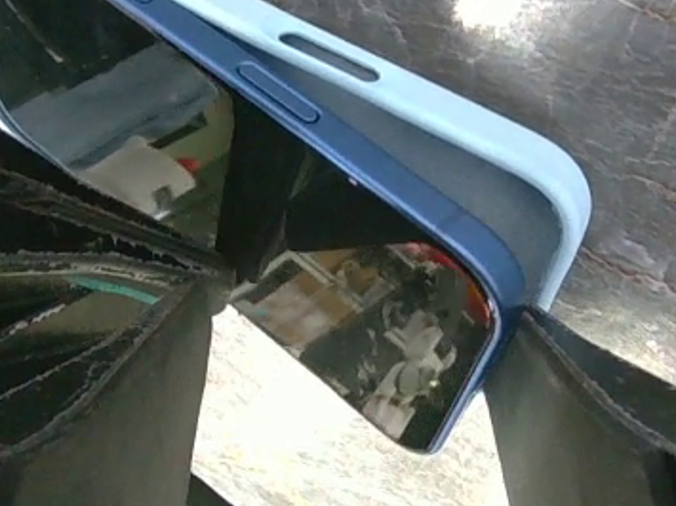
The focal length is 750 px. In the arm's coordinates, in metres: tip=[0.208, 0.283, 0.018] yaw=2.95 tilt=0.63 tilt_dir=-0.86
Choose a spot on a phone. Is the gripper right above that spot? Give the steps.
Phone: pixel (370, 274)
Going straight down, the gripper lands at: (346, 299)
Error right in the image ≈ 0.006 m
Error up in the image ≈ 0.008 m
Image right, in the arm's axes = (cos(yaw), sin(yaw)) = (cos(2.95), sin(2.95)) = (-0.982, 0.190)
Image up, in the arm's axes = (-sin(yaw), cos(yaw)) = (-0.190, -0.982)
Move = error right × image right + error up × image up = 0.006 × (-0.982, 0.190) + 0.008 × (-0.190, -0.982) = (-0.007, -0.007) m
New position = tip + move = (0.208, 0.283) + (-0.007, -0.007) = (0.201, 0.276) m
Distance to move = √((-0.007)² + (-0.007)²) = 0.010 m
Lined up (within 0.02 m)? 0.010 < 0.02, so yes
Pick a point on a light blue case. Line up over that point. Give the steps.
Light blue case: pixel (505, 174)
Going straight down, the gripper lands at: (346, 299)
Error right in the image ≈ 0.029 m
Error up in the image ≈ 0.034 m
Image right, in the arm's axes = (cos(yaw), sin(yaw)) = (cos(2.95), sin(2.95)) = (-0.982, 0.190)
Image up, in the arm's axes = (-sin(yaw), cos(yaw)) = (-0.190, -0.982)
Move = error right × image right + error up × image up = 0.029 × (-0.982, 0.190) + 0.034 × (-0.190, -0.982) = (-0.035, -0.028) m
New position = tip + move = (0.208, 0.283) + (-0.035, -0.028) = (0.173, 0.255) m
Distance to move = √((-0.035)² + (-0.028)²) = 0.045 m
Lined up before the move (within 0.02 m)? 0.045 ≥ 0.02, so no
